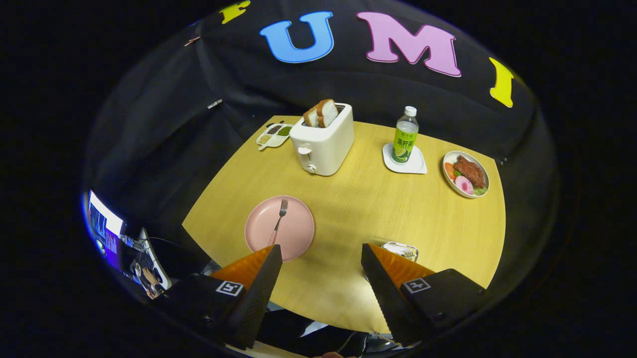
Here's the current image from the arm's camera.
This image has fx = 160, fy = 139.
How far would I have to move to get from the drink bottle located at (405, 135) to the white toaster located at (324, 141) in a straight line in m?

roughly 0.218 metres

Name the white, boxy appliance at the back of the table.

It is a toaster.

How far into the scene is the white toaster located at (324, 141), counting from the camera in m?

roughly 0.383 metres

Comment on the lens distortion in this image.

The image has strong fisheye distortion, with dark, curved edges around the view.

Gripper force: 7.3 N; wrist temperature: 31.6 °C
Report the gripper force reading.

7.3 N

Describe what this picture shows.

A wide-angle view past two dark gripper fingers shows a light wooden table set with several food-related items, with black fabric and colorful letters behind it.

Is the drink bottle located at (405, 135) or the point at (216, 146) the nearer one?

the drink bottle located at (405, 135)

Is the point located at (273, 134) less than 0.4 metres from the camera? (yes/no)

no

